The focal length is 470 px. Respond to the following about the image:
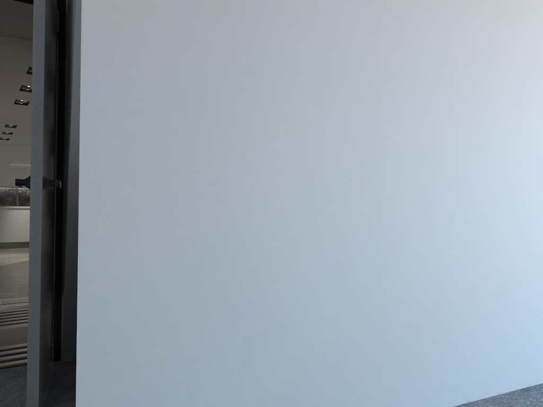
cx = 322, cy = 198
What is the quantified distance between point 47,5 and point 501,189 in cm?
217

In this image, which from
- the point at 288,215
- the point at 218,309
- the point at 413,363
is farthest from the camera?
the point at 413,363

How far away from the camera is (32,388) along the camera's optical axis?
180cm

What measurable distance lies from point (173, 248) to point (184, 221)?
9 cm

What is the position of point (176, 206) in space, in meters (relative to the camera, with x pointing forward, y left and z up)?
(1.50, 0.47, -0.02)

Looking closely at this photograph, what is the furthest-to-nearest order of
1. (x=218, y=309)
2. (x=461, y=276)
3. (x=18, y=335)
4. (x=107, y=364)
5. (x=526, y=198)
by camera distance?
(x=18, y=335), (x=526, y=198), (x=461, y=276), (x=218, y=309), (x=107, y=364)

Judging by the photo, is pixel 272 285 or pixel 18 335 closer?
pixel 272 285

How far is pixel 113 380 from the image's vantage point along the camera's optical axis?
55.0 inches

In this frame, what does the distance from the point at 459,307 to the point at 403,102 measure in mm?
927

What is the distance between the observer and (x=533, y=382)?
7.44ft

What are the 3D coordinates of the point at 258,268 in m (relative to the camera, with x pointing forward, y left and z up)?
(1.62, 0.22, -0.24)

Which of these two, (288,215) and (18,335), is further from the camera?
(18,335)

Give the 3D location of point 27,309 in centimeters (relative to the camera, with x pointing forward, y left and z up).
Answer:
(406, 257, -97)

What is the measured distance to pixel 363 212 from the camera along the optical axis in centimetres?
183

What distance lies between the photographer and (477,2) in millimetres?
2161

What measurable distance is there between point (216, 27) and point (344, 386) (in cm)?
138

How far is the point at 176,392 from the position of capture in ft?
4.86

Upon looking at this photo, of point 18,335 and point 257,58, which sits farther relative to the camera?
point 18,335

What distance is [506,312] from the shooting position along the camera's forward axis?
2.20 meters

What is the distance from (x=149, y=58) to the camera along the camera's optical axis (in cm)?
147

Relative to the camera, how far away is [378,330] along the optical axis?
1852 mm

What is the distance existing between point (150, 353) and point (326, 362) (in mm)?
634

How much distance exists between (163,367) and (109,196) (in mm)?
557
